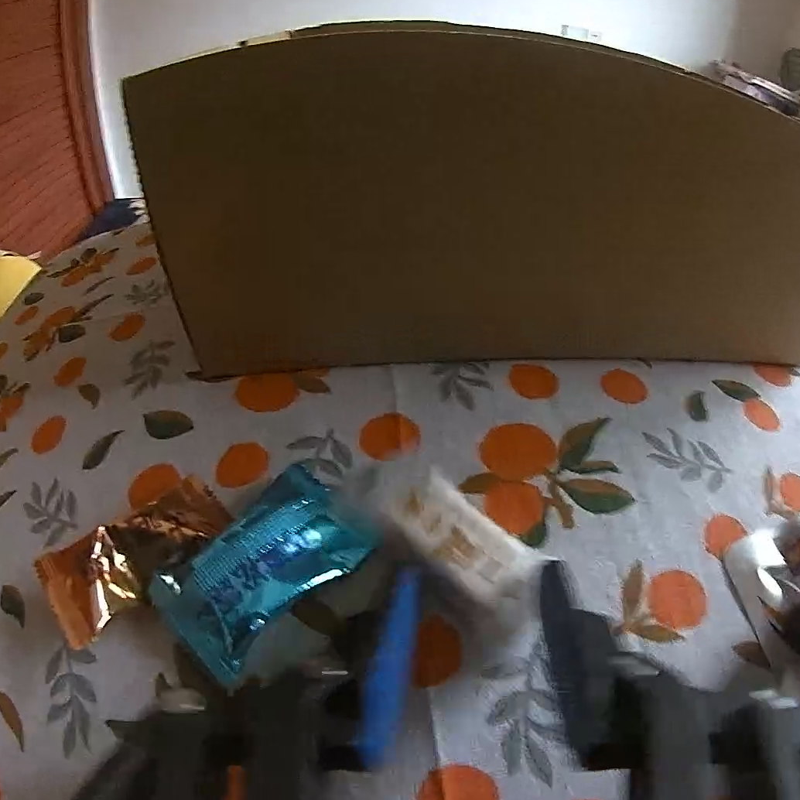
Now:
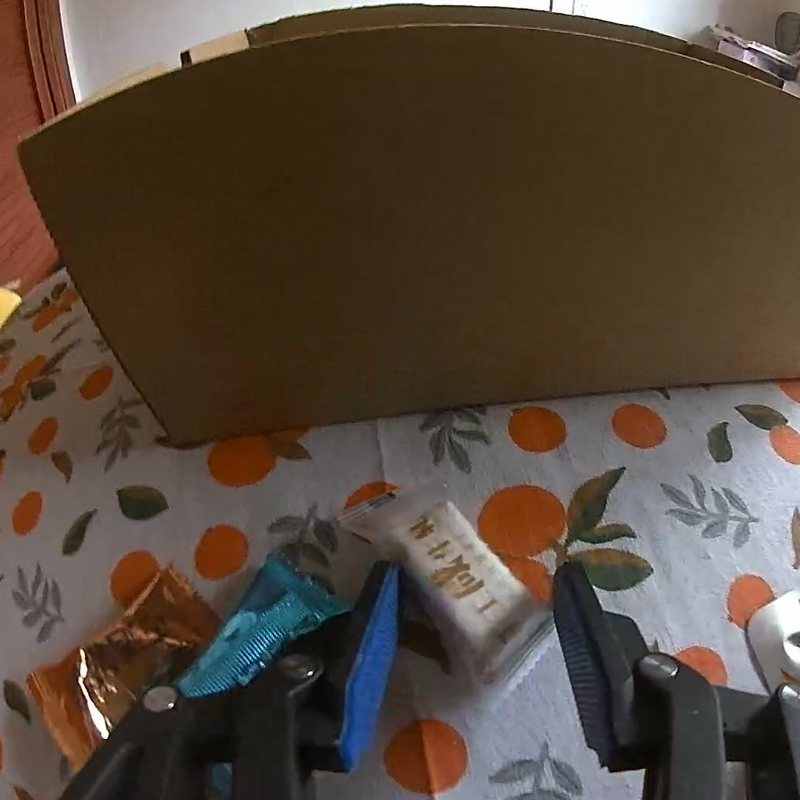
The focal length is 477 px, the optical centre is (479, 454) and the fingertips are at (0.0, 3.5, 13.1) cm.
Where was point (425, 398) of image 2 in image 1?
[438, 350]
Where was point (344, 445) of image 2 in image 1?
[362, 383]
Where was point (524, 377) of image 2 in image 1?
[525, 338]
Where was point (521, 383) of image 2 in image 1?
[522, 343]
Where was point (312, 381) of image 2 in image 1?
[342, 321]
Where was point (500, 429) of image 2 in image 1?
[501, 379]
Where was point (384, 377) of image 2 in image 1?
[405, 323]
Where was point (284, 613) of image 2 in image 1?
[299, 510]
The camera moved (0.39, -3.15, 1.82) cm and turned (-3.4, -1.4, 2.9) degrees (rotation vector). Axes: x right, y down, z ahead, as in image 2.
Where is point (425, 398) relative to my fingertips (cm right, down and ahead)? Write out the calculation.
In image 1: (438, 350)
Lens distortion: small
Without the rotation = (438, 350) rotated by (3.4, 1.4, -2.9) degrees = (443, 322)
Disparity in y = 322 - 398 = -76 px
Pixels from centre = 322 - 454 = -132 px
Depth = (focal length * move down - pixels from centre * move ahead) / disparity = (477 * (-3.15) - (-132) * 1.82) / (-76) = (-1502.55 - (-240.24)) / (-76) = -1262.31 / (-76) = 16.6 cm
Right of the camera = (x - centre x) * depth / focal length = (425 - 479) * 16.6 / 477 = -1.9 cm
Down from the camera = (y - centre y) * depth / focal length = (398 - 454) * 16.6 / 477 = -1.9 cm
Offset = (right, down, depth) - fingertips = (-1.9, -1.9, 16.6) - (0.0, 3.5, 13.1) = (-1.9, -5.4, 3.5) cm
Between the fingers? no
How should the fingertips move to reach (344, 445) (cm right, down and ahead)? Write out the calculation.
In image 1: (362, 383)
Lens distortion: small
Without the rotation = (362, 383) rotated by (3.4, 1.4, -2.9) degrees = (369, 360)
Disparity in y = 360 - 445 = -85 px
Pixels from centre = 360 - 454 = -94 px
Depth = (focal length * move down - pixels from centre * move ahead) / disparity = (477 * (-3.15) - (-94) * 1.82) / (-85) = (-1502.55 - (-171.08)) / (-85) = -1331.47 / (-85) = 15.7 cm
Right of the camera = (x - centre x) * depth / focal length = (344 - 479) * 15.7 / 477 = -4.4 cm
Down from the camera = (y - centre y) * depth / focal length = (445 - 454) * 15.7 / 477 = -0.3 cm
Offset = (right, down, depth) - fingertips = (-4.4, -0.3, 15.7) - (0.0, 3.5, 13.1) = (-4.4, -3.8, 2.6) cm
Between the fingers? no
